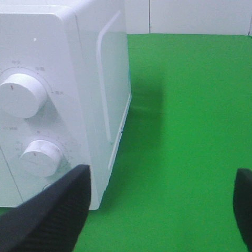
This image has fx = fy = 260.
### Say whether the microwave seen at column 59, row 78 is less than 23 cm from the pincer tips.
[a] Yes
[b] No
[a]

